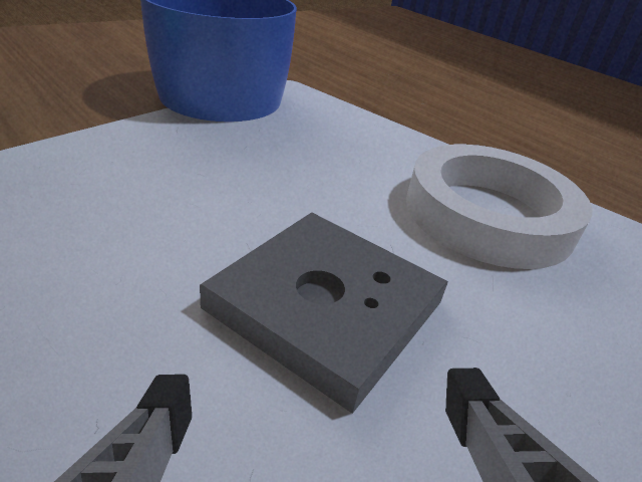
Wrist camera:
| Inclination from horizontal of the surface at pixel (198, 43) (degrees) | 88 |
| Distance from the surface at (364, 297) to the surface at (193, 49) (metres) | 0.234 |
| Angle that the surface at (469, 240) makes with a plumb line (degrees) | 0 |
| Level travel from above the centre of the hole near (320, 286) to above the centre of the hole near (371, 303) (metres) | 0.024 |
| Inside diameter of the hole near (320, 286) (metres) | 0.023 |
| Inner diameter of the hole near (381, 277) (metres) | 0.009 |
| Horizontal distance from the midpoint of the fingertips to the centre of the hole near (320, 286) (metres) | 0.086 |
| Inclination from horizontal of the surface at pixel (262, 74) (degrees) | 85 |
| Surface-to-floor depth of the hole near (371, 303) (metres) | 0.005 |
